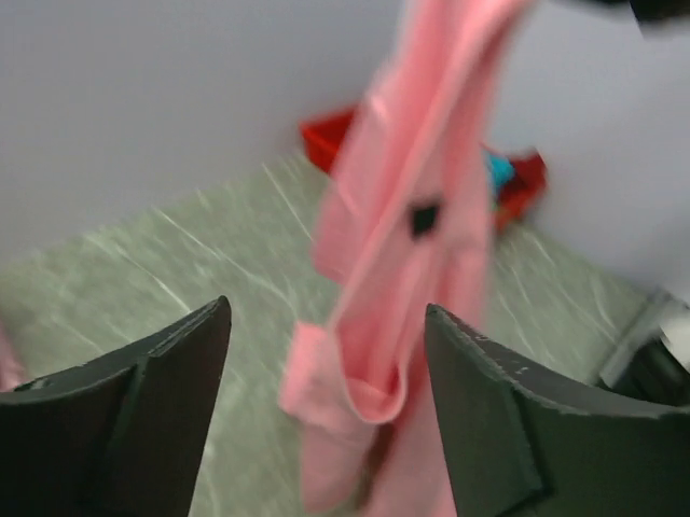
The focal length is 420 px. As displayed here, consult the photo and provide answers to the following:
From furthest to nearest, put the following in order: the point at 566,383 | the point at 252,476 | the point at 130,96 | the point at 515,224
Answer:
the point at 515,224 → the point at 130,96 → the point at 252,476 → the point at 566,383

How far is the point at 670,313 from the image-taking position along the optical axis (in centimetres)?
73.0

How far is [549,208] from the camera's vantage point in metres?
0.857

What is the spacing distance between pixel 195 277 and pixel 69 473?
650 mm

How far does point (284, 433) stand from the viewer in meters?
0.519

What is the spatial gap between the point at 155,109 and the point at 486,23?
0.636 m

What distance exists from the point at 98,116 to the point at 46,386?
2.168 feet

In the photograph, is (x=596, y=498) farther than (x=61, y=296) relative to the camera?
No

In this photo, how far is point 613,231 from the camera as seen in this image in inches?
30.65

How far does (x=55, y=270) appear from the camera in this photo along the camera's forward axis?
66.4cm

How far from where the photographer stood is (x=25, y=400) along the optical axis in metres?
0.060

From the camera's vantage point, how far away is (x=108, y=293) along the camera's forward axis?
644 millimetres

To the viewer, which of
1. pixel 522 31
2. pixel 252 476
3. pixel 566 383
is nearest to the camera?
pixel 566 383

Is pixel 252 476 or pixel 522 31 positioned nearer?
pixel 252 476

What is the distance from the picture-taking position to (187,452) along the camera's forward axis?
110mm

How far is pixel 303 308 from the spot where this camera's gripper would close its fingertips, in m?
0.517

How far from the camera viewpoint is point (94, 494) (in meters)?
0.073

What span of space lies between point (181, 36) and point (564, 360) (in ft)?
2.479

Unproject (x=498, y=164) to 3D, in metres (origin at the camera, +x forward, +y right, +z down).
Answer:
(0.849, 0.313, -0.196)

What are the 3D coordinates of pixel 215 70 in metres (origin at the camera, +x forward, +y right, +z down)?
(0.687, -0.210, -0.313)

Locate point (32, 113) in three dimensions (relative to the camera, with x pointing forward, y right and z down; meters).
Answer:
(0.556, -0.414, -0.197)

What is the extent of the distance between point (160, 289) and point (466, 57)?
61.6cm

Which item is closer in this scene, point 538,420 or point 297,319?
point 538,420

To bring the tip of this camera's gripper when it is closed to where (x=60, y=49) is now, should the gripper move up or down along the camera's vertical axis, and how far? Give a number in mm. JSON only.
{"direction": "up", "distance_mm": 291}

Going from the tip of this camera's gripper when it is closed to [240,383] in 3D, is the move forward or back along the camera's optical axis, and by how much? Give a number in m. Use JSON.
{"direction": "forward", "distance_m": 0.411}

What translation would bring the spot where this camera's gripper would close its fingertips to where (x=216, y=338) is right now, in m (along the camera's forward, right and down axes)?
(-0.015, -0.035, 0.007)

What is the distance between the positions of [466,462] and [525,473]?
1.39 inches
